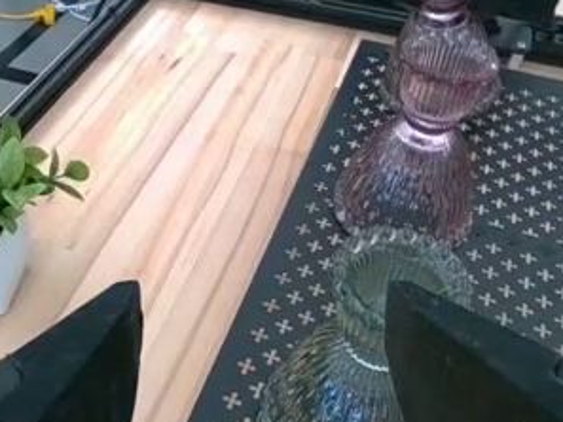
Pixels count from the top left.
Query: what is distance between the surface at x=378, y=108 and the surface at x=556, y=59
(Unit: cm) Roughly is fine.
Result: 38 cm
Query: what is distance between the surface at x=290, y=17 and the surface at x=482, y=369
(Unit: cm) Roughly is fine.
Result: 69 cm
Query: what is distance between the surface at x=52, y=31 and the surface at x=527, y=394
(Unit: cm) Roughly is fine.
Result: 259 cm
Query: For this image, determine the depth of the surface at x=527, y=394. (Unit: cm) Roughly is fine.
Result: 7 cm
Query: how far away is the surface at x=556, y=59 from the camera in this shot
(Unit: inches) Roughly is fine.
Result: 27 in
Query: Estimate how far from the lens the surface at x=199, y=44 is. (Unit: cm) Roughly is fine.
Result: 67 cm
